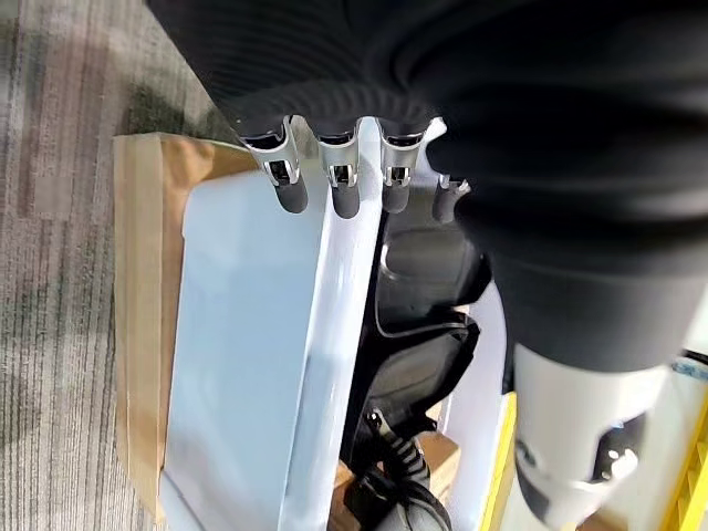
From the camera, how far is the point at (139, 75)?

Close to 495 mm.

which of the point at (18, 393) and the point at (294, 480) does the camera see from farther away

It would be the point at (18, 393).

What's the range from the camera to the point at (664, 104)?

That's 40 mm.

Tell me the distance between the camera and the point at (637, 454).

Maybe 64 mm.

